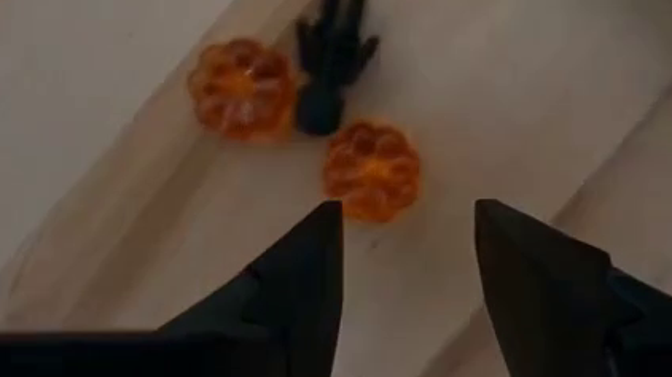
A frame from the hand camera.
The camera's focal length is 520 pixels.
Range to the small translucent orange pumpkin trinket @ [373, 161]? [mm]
roughly 118 mm
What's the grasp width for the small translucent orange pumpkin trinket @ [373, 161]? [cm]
roughly 2.2 cm
